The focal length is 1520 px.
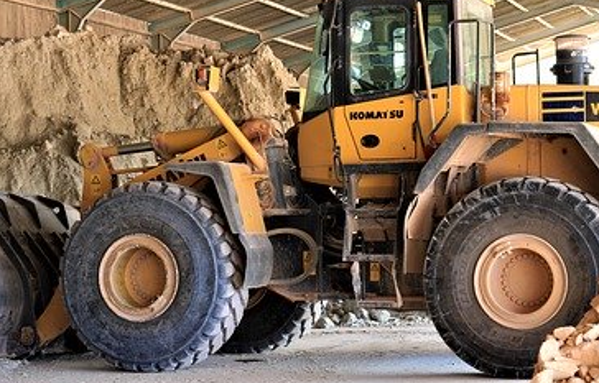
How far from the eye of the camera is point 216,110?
13043 mm

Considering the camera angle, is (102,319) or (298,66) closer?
(102,319)

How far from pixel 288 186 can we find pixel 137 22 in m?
16.7

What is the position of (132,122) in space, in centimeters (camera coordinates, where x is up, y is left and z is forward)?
(88, 214, 1944)

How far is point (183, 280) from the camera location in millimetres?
12176

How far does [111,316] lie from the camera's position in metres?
12.3

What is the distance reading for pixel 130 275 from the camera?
41.1 feet

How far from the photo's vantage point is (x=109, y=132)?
733 inches

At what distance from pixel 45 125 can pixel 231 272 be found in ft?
19.8

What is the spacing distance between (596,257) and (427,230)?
5.24 ft

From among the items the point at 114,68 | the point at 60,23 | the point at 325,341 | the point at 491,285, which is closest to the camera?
the point at 491,285

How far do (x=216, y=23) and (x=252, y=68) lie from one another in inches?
425

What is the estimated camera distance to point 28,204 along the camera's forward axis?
1368cm

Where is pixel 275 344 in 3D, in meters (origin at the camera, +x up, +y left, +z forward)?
(-1.42, 0.22, 14.13)

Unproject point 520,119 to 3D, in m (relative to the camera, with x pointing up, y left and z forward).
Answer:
(0.59, -1.79, 12.28)

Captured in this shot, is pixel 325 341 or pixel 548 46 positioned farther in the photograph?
pixel 548 46

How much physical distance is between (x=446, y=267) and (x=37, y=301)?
3752 millimetres

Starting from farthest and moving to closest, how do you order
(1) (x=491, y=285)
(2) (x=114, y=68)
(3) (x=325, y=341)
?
1. (2) (x=114, y=68)
2. (3) (x=325, y=341)
3. (1) (x=491, y=285)

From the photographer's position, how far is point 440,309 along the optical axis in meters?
11.3

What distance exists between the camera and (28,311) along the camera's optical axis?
1285cm

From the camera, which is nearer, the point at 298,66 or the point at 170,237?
the point at 170,237

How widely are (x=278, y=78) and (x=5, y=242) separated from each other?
28.5 feet

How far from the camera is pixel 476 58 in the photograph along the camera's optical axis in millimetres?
12286
